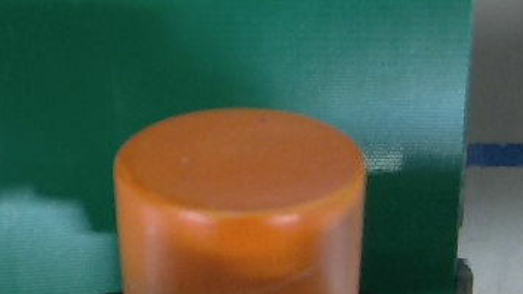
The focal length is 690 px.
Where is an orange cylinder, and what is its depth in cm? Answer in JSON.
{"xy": [240, 202], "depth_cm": 11.2}
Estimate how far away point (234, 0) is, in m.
0.187
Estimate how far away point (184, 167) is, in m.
0.123
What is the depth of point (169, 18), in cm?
18.7
